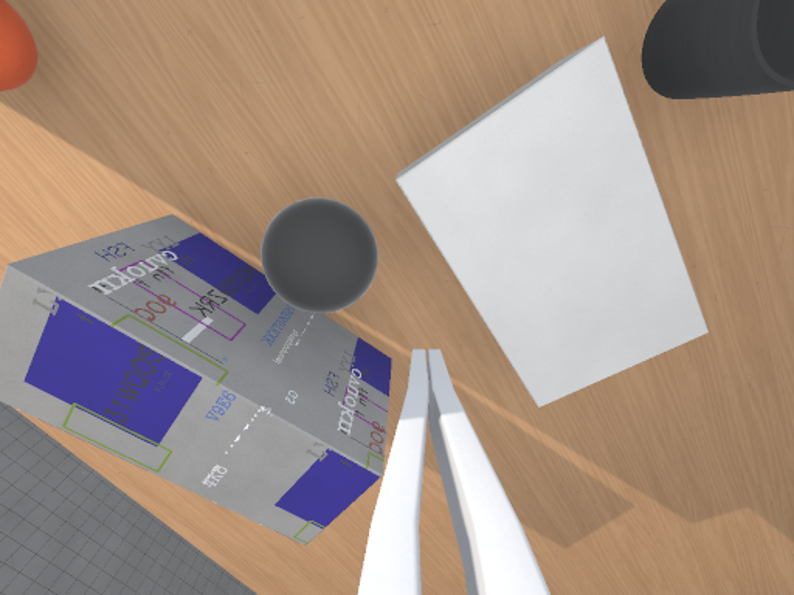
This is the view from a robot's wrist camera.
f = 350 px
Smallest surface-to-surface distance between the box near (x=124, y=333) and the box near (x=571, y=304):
6.7 centimeters
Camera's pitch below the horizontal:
66 degrees
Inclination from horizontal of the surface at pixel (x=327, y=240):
37 degrees
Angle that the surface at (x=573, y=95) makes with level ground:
0 degrees
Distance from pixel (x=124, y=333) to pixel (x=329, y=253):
7.9 centimeters
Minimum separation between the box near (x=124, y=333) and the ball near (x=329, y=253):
1.4 centimeters
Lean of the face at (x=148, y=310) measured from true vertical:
0 degrees
